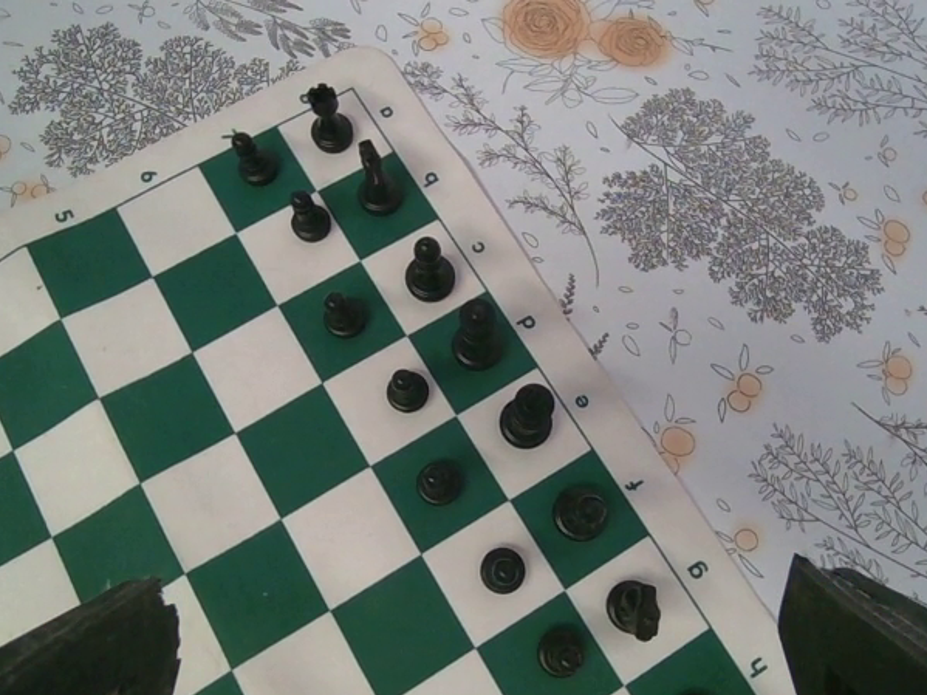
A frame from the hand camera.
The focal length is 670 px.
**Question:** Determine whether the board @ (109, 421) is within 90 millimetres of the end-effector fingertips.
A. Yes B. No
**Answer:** B

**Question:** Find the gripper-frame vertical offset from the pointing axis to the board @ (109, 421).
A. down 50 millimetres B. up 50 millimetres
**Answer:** A

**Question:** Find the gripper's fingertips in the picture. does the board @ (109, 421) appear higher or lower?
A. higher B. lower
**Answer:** A

